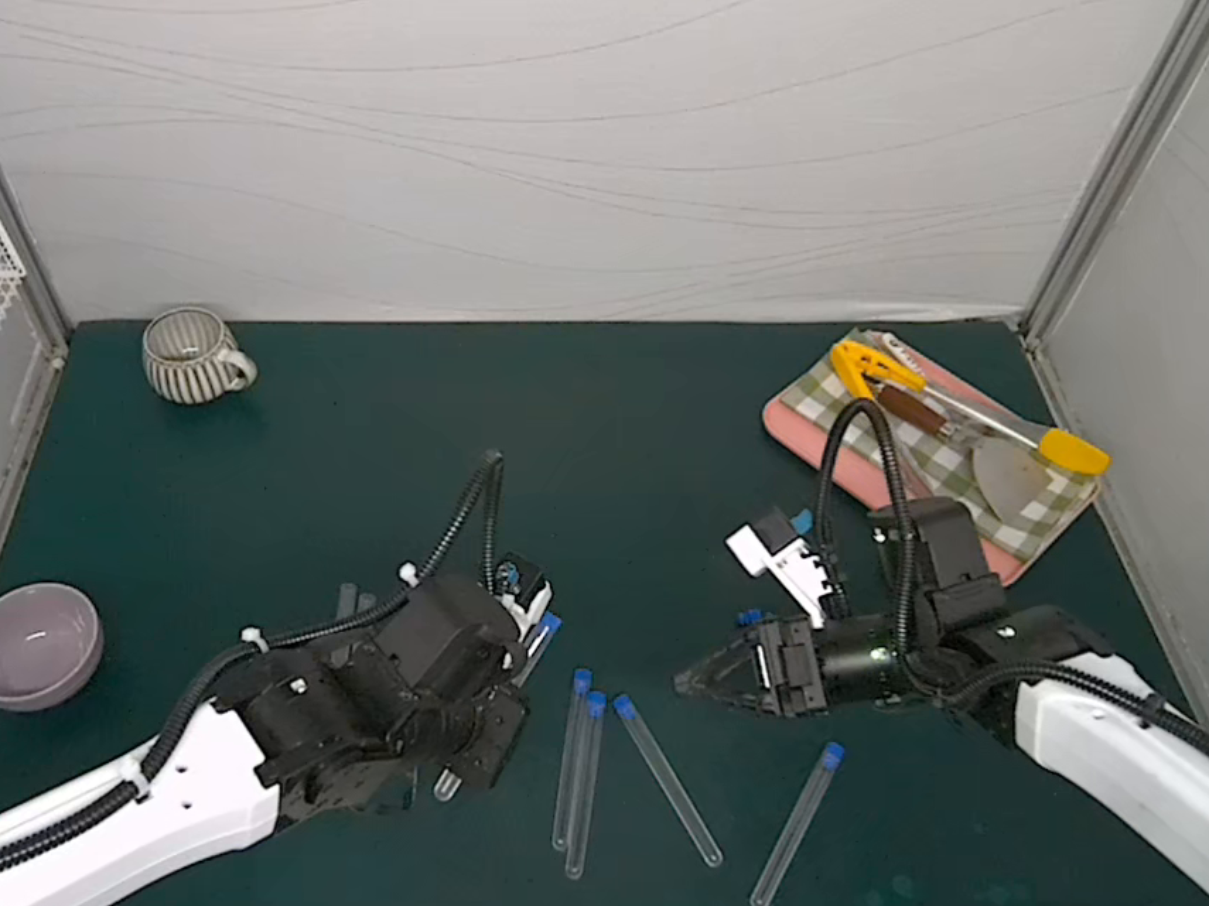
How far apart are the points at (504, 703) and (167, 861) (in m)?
0.254
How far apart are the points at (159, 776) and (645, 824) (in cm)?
49.3
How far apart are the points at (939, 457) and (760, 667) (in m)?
0.523
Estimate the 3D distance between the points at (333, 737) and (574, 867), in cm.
38.8
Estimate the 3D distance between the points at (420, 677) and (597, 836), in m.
0.367
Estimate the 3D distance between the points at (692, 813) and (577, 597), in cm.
26.2
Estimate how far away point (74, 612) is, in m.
0.913
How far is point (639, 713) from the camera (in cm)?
91.3
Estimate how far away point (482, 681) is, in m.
0.600
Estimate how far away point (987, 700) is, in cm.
61.2
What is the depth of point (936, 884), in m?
0.836
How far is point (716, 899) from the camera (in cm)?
82.7
